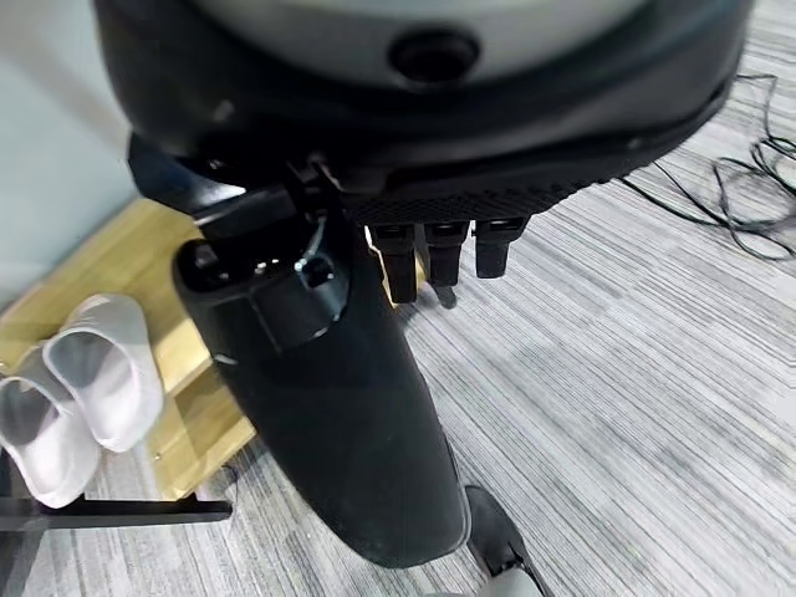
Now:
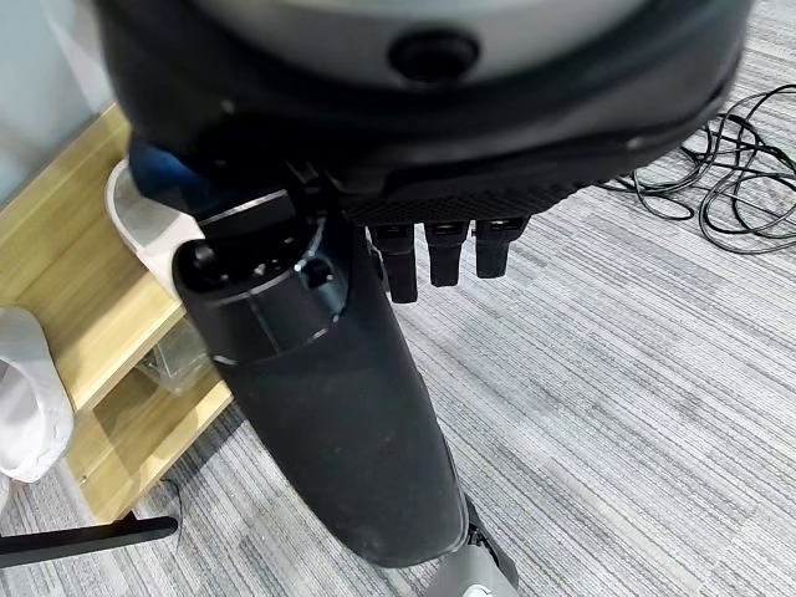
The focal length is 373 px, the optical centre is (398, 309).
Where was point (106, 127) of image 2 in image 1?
hidden
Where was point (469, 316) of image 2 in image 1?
[532, 341]
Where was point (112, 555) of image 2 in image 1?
[170, 530]
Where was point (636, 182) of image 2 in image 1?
[728, 216]
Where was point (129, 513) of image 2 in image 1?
[192, 493]
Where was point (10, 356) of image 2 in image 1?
[116, 338]
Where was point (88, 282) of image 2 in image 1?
hidden
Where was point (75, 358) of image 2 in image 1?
[169, 346]
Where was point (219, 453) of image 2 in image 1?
hidden
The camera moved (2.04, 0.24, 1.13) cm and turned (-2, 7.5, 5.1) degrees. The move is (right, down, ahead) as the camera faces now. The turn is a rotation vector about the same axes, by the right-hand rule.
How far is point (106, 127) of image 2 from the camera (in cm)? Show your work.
Match in image 1: hidden, so can't triangulate
Depth by eye ≈ 43.5 cm
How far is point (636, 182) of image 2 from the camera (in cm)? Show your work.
Match in image 1: (728, 216)
Lens distortion: small
With the camera's turn undone = (728, 216) rotated by (2, -7.5, -5.1) degrees = (643, 187)
Shift in x = 643 − 636 = 7 px, too small to triangulate
Depth by eye ≈ 64.8 cm
